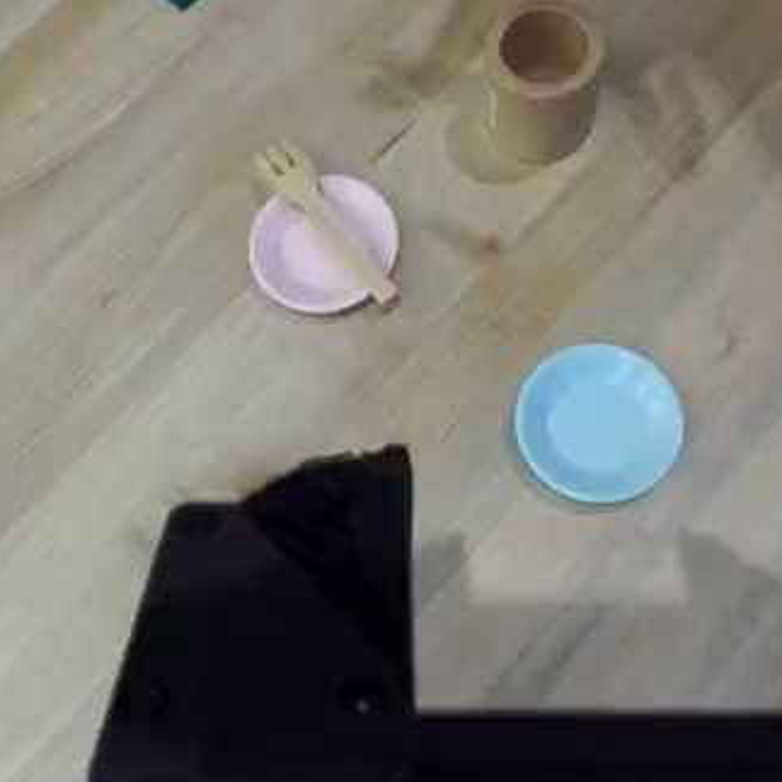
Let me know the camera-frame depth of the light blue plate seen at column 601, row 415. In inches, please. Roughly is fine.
Looks like 17 inches.
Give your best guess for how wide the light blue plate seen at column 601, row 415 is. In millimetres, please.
Around 80 millimetres, I'd say.
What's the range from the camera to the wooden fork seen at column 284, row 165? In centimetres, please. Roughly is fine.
Maybe 47 centimetres.
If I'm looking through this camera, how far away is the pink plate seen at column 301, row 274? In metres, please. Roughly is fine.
Roughly 0.47 metres from the viewpoint.
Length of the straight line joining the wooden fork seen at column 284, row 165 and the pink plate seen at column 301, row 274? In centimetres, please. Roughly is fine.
It's about 6 centimetres.
